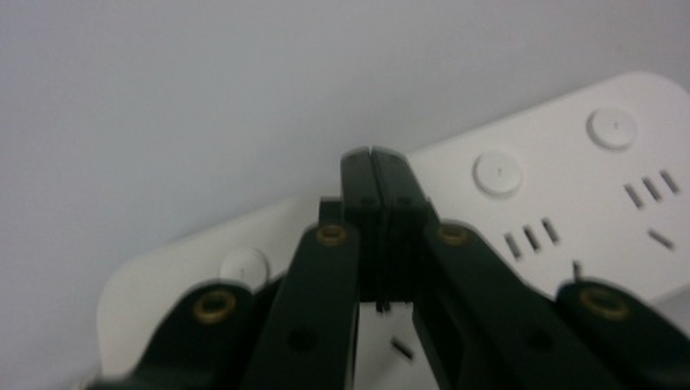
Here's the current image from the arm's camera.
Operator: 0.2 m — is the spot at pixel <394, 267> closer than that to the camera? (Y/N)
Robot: Y
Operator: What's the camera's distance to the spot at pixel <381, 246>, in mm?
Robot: 82 mm
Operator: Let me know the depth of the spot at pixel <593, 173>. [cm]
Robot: 11.2 cm
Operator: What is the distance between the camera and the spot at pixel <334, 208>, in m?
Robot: 0.093 m
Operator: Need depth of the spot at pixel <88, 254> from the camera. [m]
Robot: 0.142 m
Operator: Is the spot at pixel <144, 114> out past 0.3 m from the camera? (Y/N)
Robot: N
